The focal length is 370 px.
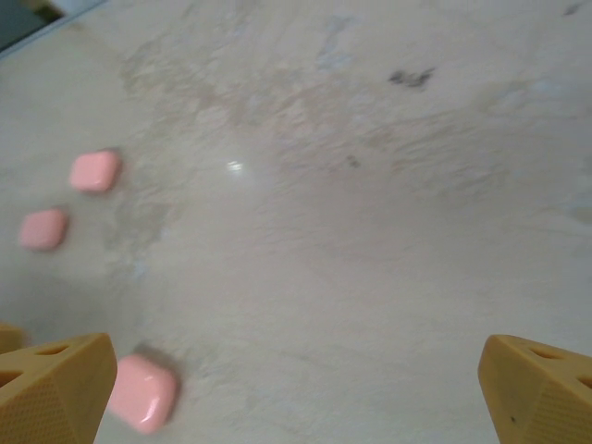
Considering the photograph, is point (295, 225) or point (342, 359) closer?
point (342, 359)

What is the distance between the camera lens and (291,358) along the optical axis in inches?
9.54

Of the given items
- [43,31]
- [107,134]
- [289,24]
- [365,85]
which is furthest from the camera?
[43,31]

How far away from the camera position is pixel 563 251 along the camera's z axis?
192mm

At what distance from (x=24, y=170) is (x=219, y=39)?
0.329 metres

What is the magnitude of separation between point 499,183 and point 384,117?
9.1cm

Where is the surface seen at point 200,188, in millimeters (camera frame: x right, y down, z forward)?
(-84, -28, 328)

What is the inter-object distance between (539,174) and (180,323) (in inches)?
10.66

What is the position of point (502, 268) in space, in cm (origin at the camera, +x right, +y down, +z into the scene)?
(11.7, 2.7, 20.3)

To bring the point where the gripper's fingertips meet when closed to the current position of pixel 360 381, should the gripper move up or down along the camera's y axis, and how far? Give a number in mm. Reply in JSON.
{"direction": "down", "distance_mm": 64}

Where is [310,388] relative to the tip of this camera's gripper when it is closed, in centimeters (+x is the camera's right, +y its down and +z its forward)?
(1.0, 7.4, 13.7)

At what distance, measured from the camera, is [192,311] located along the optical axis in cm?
29.1

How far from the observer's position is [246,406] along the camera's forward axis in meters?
0.247

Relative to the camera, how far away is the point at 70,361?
78mm

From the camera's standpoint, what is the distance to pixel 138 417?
0.260 meters

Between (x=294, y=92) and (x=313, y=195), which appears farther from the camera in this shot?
(x=294, y=92)

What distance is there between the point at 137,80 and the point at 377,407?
419 mm

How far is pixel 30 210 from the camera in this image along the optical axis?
45.0 cm

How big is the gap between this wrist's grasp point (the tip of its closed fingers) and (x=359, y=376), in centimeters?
14.6

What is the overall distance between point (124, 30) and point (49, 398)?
52.5cm

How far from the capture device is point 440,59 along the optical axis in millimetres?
258

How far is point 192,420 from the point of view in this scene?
10.31 inches

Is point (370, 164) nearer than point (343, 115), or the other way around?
point (370, 164)

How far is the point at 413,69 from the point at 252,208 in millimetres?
160

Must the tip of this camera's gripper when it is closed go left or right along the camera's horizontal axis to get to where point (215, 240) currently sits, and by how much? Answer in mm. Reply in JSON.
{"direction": "left", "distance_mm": 65}

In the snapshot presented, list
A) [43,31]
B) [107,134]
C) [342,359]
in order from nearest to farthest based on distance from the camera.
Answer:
[342,359], [107,134], [43,31]

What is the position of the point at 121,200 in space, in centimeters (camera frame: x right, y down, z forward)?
(-17.7, -2.0, 37.4)
